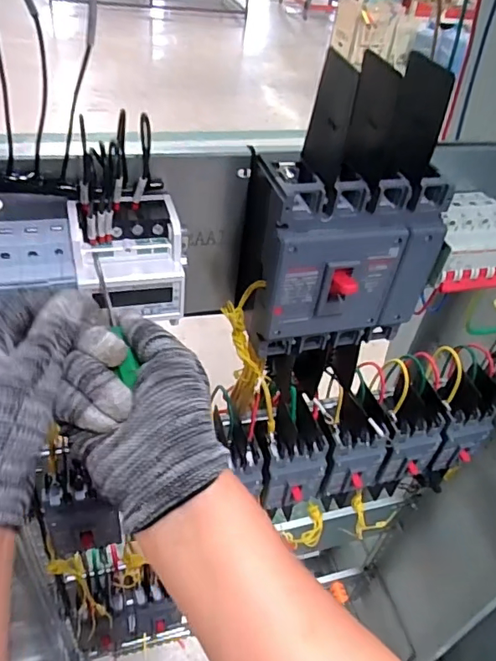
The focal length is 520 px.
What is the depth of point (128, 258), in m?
0.353
